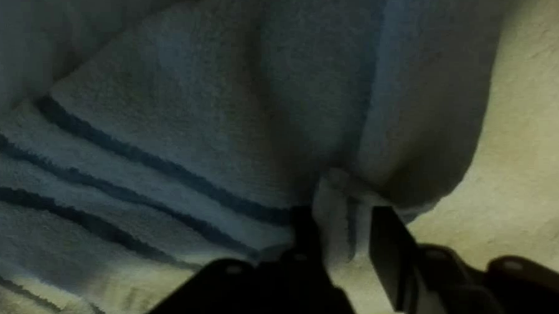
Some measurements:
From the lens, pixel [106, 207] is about 0.20 m away.
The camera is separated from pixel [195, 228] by 0.20 m.
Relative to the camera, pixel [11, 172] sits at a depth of 0.19 m.
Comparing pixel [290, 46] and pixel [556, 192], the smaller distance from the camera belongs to pixel [290, 46].
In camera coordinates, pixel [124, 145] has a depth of 0.18 m.
